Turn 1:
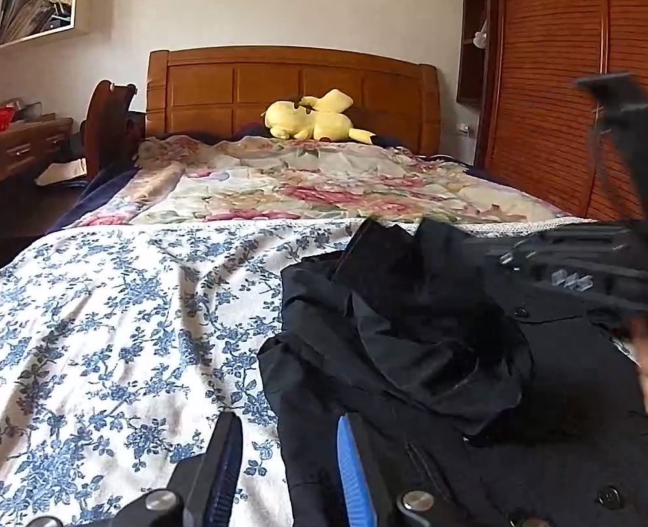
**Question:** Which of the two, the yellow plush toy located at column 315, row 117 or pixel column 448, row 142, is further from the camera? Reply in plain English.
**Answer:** Pixel column 448, row 142 is further.

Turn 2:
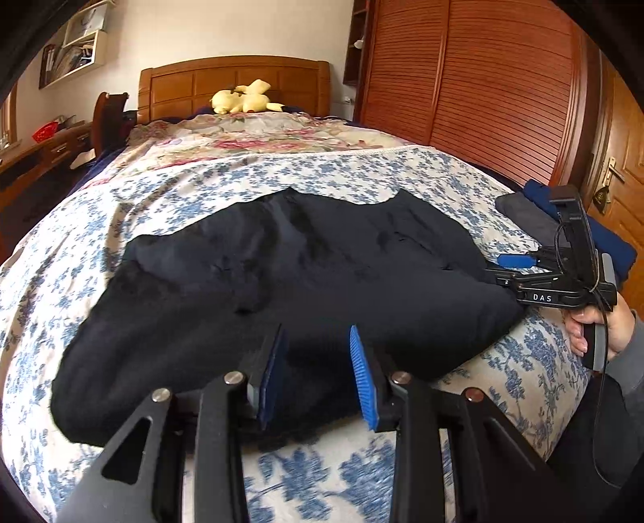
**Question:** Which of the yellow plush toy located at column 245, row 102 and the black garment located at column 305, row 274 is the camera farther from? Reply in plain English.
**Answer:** It's the yellow plush toy.

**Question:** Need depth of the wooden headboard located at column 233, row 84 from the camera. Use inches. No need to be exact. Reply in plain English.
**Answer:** Looks like 52 inches.

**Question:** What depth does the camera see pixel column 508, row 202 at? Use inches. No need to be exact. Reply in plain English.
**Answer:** Approximately 18 inches.

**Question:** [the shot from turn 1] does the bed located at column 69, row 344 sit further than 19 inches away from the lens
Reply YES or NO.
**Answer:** NO

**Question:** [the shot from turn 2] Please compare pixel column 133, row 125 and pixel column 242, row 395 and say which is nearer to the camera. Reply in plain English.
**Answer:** It looks like pixel column 242, row 395 is nearer.

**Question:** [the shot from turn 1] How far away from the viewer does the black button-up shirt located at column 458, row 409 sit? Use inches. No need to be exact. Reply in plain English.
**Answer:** The depth is 11 inches.

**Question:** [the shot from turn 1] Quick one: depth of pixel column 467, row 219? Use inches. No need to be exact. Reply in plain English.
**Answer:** It's roughly 38 inches from the lens.

